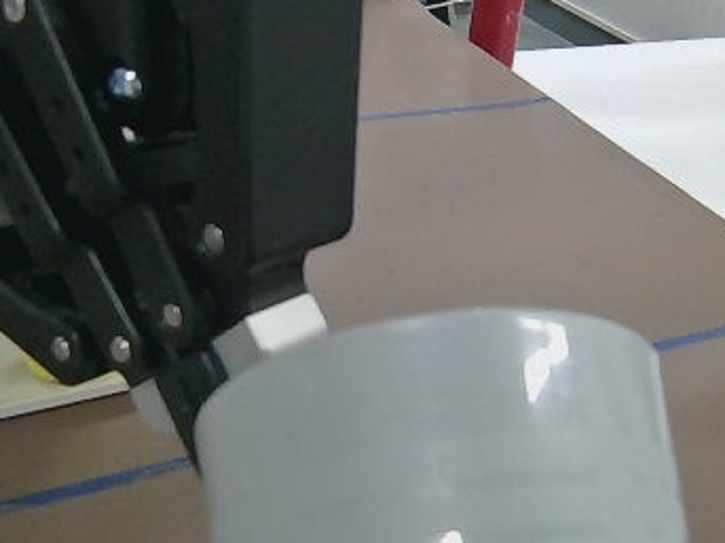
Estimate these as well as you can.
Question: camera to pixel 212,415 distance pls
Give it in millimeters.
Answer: 146

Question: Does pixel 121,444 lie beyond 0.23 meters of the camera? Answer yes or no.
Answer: yes

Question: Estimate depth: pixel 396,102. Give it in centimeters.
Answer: 99.2

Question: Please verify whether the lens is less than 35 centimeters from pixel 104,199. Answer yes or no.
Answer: yes

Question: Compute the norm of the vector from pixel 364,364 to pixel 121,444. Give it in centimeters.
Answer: 44.3

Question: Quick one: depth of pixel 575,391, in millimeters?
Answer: 131

